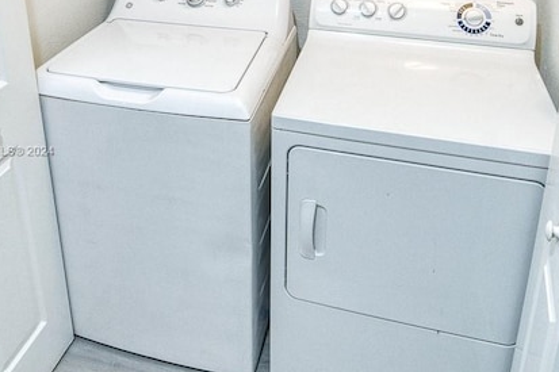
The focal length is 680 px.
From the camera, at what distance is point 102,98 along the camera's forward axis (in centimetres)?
161

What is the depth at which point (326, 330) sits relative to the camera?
5.81ft

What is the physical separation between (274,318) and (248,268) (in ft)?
0.58

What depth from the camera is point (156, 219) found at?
1740mm

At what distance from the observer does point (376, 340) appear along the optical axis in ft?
5.67

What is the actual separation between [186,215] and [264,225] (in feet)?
0.79

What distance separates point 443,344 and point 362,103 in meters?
0.63

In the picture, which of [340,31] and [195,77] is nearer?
[195,77]

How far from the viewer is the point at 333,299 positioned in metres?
1.71

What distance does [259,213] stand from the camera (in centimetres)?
174

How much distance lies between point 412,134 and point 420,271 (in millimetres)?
349

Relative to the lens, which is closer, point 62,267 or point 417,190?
point 417,190

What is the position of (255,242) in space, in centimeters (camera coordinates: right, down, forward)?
(-6, 14, 173)

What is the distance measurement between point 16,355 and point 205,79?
0.85 metres

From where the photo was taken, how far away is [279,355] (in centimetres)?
187

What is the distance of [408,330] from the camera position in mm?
1683

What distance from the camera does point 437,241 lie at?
154 cm

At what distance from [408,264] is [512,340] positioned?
31cm

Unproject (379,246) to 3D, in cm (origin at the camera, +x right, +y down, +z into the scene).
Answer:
(24, 14, 159)

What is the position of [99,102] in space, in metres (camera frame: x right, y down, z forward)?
(-0.43, -0.20, 1.62)
